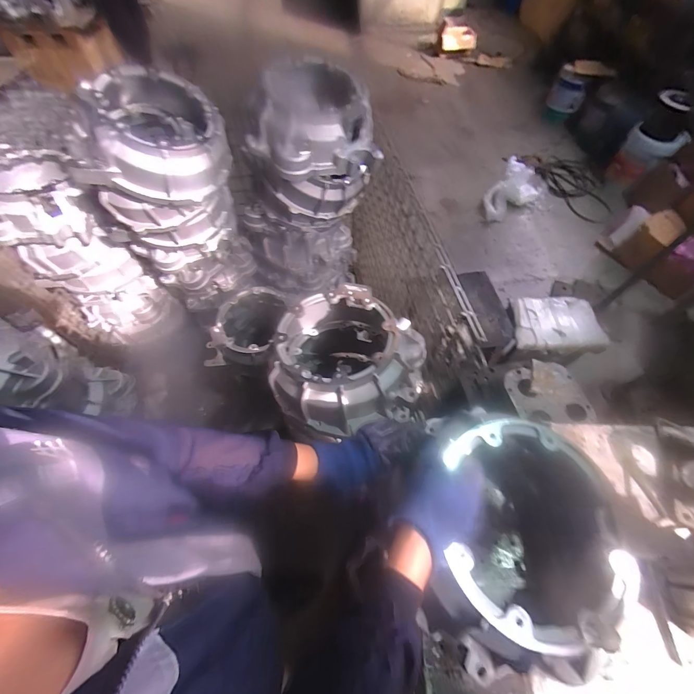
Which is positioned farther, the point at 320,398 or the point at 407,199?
the point at 407,199

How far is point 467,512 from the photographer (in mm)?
349

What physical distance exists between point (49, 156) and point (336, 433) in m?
1.275

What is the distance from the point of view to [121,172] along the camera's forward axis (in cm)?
75.4

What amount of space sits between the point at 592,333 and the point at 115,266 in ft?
5.725

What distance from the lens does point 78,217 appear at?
0.967 metres

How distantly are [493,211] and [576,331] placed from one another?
104.0cm

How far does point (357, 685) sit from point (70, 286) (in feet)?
4.612

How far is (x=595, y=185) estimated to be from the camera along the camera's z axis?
6.952 ft

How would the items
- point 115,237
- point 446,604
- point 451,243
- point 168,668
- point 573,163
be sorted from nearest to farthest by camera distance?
point 168,668 < point 446,604 < point 115,237 < point 451,243 < point 573,163

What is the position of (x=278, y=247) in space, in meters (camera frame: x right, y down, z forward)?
(-0.236, -0.344, 1.128)

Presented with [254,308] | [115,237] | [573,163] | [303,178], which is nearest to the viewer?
[303,178]

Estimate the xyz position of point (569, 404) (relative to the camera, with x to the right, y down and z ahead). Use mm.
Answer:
(664, 172, 978)

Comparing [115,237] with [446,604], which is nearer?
[446,604]

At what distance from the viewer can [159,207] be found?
836 millimetres

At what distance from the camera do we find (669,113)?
1785 millimetres

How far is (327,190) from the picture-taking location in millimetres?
881

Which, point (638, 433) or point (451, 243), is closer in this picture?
point (638, 433)

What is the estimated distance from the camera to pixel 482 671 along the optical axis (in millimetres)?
407

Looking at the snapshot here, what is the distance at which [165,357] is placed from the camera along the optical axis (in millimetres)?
1411

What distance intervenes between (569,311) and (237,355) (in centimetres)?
125.6

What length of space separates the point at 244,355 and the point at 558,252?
6.182 feet

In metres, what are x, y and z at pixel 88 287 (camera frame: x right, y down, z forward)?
(-0.914, -0.211, 1.157)
